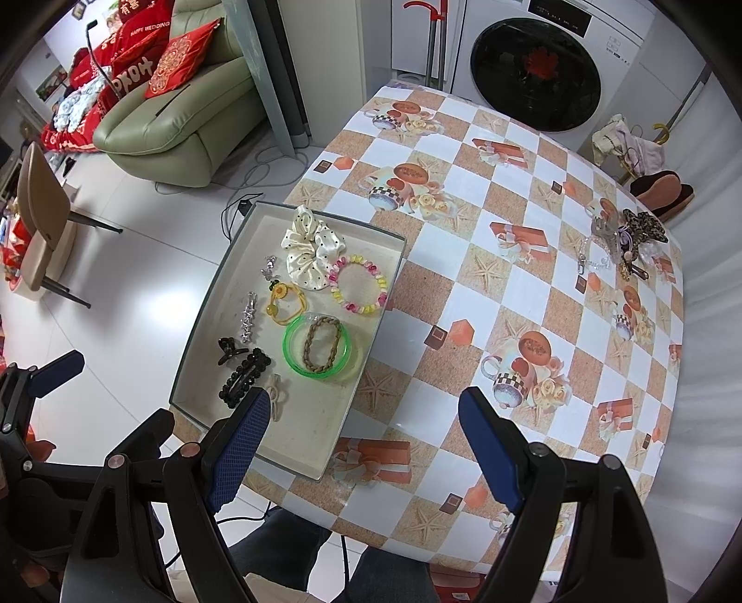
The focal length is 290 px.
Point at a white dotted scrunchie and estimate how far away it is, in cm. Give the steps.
Pixel: (309, 248)
Endpoints: (294, 282), (324, 222)
Size in the image = √((324 − 294)² + (282 − 222)²) = 67 px
Actual size ≈ 8.0 cm
Distance from the camera = focal length × actual size ÷ size in the image = 290 × 8.0 ÷ 67 = 34.6 cm
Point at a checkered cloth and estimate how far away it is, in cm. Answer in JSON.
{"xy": [510, 288], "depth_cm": 33.8}
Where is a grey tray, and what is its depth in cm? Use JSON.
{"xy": [220, 313], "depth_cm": 34.1}
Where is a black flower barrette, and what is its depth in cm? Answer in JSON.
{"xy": [244, 376], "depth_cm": 31.1}
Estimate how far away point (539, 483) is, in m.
0.06
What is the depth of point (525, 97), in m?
0.67
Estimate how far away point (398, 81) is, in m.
0.46
